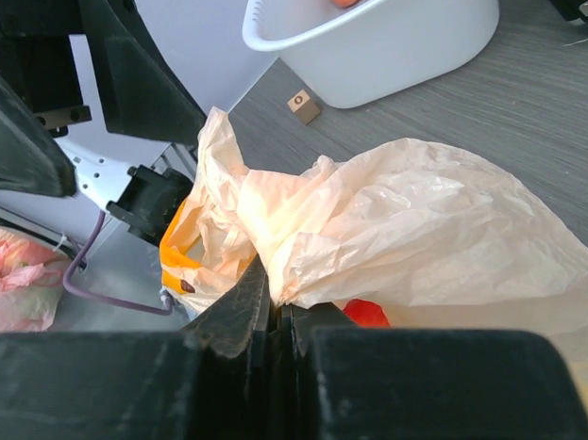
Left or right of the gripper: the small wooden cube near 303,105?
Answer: right
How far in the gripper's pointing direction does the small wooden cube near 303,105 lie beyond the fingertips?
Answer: approx. 388 mm
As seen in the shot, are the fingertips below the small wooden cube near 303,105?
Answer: yes
